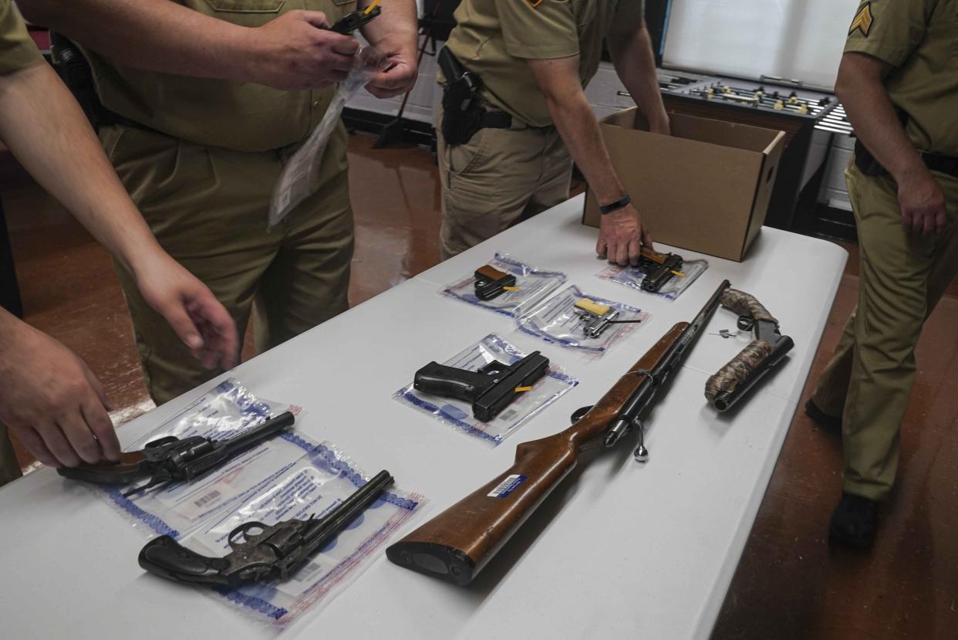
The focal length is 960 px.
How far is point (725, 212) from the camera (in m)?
1.943
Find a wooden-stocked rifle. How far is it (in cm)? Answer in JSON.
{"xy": [544, 467], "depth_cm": 123.6}
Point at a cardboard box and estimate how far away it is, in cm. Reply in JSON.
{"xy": [693, 178], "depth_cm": 193.8}
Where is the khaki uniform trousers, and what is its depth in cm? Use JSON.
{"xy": [234, 242], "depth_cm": 169.7}
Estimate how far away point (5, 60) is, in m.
1.245
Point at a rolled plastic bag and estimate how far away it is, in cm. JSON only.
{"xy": [317, 140], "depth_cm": 156.9}
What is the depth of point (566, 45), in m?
1.983
